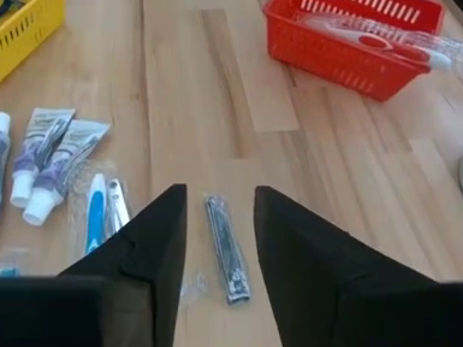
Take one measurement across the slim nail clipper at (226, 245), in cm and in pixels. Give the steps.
Physical size ≈ 7.9 cm
Edge pixels: (214, 196), (241, 301)
Size in the image = √((241 - 214)² + (301 - 196)²) = 108 px
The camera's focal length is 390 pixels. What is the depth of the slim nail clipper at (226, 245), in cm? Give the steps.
Depth = focal length × physical size / size in the image = 390 × 7.9 / 108 = 28.5 cm
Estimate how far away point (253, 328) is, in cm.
25.2
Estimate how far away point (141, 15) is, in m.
0.436
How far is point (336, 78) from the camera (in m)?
0.381
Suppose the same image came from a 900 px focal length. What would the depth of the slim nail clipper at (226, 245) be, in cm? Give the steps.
Depth = focal length × physical size / size in the image = 900 × 7.9 / 108 = 65.8 cm
